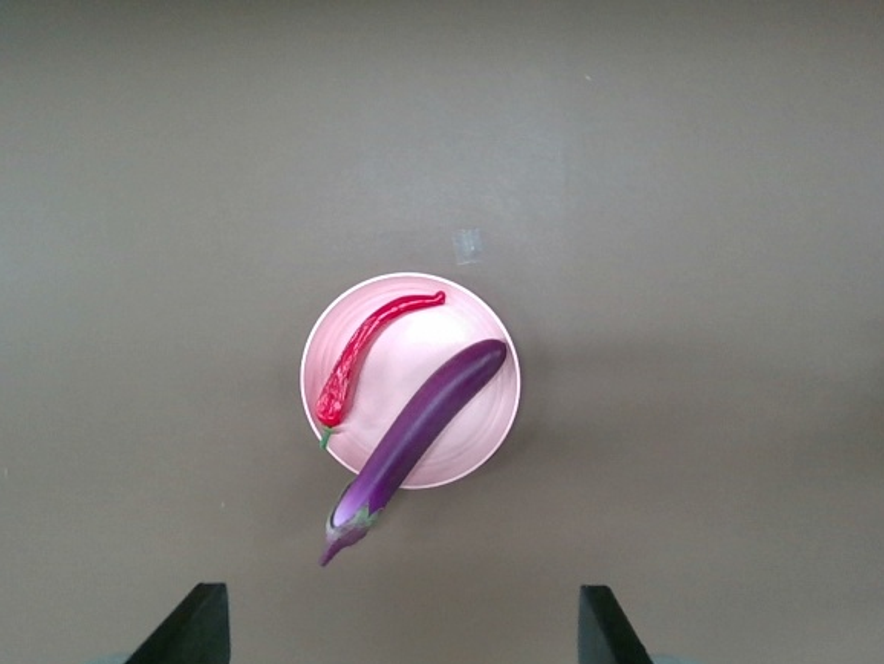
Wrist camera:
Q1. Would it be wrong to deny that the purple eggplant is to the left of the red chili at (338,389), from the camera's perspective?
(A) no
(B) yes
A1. (A) no

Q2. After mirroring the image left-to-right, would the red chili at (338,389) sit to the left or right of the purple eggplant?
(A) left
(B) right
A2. (B) right

